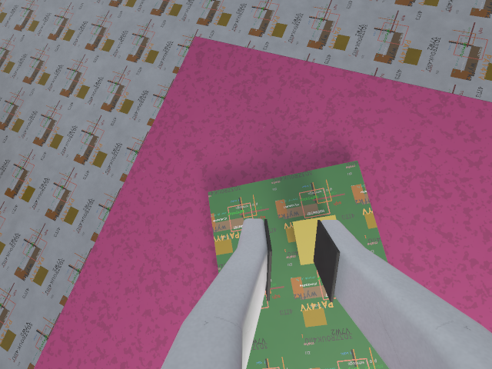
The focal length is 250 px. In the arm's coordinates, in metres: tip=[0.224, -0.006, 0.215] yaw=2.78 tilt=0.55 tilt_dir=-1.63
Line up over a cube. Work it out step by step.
Cube: pixel (307, 237)
Where the gripper would land: (292, 240)
Gap right in the image ≈ 0.012 m
Gap up in the image ≈ 0.003 m
Image right, in the arm's axes = (cos(yaw), sin(yaw)) = (cos(2.78), sin(2.78)) = (-0.935, 0.354)
Image up, in the arm's axes = (-sin(yaw), cos(yaw)) = (-0.354, -0.935)
Move = gap right × image right + gap up × image up = 0.012 × (-0.935, 0.354) + 0.003 × (-0.354, -0.935) = (-0.012, 0.001) m
Goal = tip + move = (0.224, -0.006) + (-0.012, 0.001) = (0.212, -0.005) m
Length of the move = √((-0.012)² + 0.001²) = 0.012 m
Lined up to begin with (within 0.02 m)? 0.012 < 0.02, so yes
